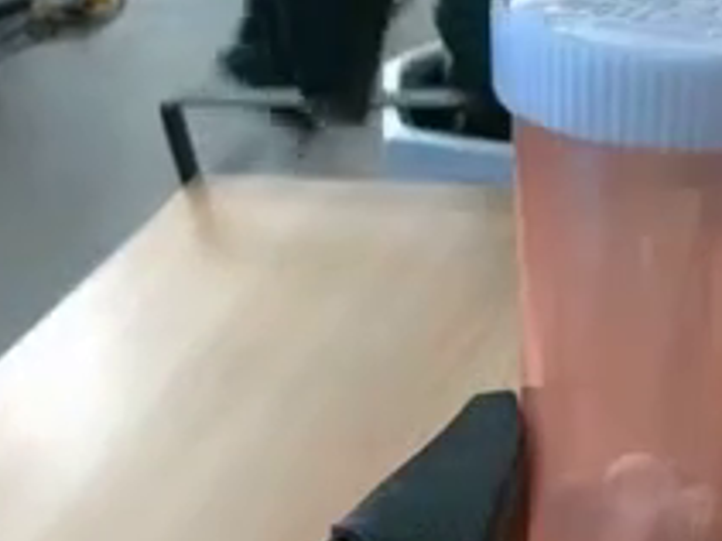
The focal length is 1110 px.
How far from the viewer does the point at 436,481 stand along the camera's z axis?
3.31 inches

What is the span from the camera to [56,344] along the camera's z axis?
1.132 feet

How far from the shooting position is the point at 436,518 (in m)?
0.077

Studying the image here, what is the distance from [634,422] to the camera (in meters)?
0.090

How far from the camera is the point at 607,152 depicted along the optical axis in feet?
0.261

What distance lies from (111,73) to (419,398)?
11.102 ft

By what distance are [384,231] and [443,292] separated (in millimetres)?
46

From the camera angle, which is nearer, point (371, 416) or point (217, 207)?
point (371, 416)

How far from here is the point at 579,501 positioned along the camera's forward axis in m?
0.095

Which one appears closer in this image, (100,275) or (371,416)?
(371,416)

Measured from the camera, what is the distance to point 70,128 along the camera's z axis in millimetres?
3219

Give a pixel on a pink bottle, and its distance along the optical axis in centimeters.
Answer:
(645, 320), 8.5 centimeters

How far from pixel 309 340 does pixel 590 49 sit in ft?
0.802

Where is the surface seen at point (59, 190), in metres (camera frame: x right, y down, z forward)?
(-0.723, -0.200, 2.901)

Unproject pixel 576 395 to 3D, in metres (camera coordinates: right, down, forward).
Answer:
(0.018, 0.010, 0.091)

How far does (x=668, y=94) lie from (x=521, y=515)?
0.037 metres

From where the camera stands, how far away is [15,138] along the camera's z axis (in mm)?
3246

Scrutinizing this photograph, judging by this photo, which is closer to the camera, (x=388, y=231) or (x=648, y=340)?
(x=648, y=340)
